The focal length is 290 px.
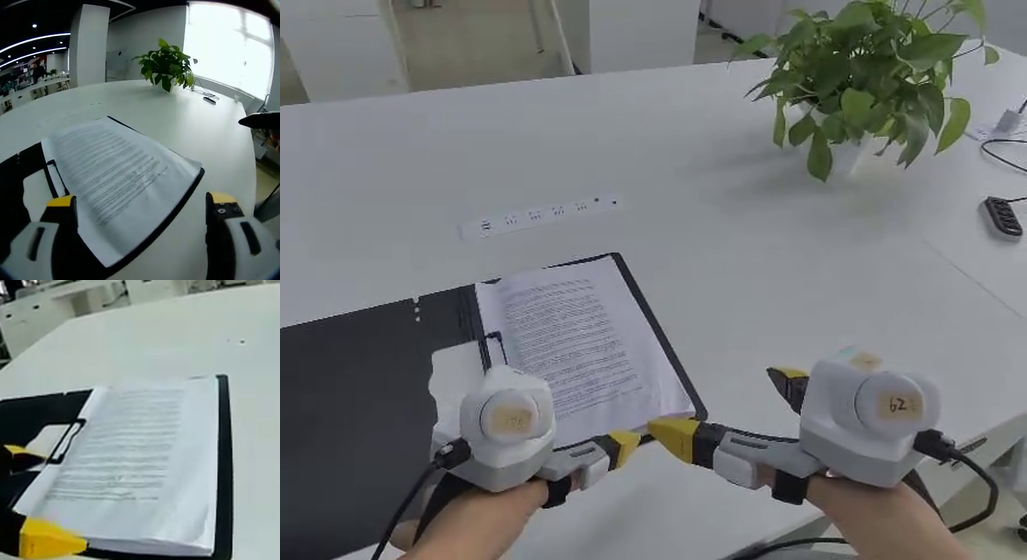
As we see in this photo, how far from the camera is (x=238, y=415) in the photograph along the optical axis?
1.180ft

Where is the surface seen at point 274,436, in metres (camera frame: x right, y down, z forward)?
(0.155, 0.023, 0.308)

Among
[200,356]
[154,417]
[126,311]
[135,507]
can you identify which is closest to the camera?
[135,507]

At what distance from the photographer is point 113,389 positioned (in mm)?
487

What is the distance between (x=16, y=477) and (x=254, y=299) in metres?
0.818

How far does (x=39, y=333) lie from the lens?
2.611 m

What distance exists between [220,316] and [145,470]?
57.8 cm

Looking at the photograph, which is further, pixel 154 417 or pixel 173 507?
pixel 154 417

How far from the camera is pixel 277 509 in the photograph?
9.17 inches

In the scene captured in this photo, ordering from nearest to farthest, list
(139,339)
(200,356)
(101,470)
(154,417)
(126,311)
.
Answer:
1. (101,470)
2. (154,417)
3. (200,356)
4. (139,339)
5. (126,311)

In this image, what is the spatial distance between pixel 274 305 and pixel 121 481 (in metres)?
0.696

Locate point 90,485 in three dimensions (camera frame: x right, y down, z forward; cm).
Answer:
(-5.4, 7.3, 30.6)

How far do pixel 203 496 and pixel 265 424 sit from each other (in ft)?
0.453

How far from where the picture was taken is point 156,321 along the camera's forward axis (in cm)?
81.8

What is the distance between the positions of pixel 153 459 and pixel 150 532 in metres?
0.094

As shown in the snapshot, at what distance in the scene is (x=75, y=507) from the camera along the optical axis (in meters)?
0.283

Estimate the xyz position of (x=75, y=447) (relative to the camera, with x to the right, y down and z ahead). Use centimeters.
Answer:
(-8.5, 3.8, 37.3)

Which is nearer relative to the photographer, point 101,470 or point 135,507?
point 135,507

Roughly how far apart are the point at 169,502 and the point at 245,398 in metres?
0.203

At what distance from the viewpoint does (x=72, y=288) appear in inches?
101.55

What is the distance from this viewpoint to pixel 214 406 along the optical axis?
0.378 m

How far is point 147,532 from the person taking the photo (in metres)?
0.238

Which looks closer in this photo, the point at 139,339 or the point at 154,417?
the point at 154,417
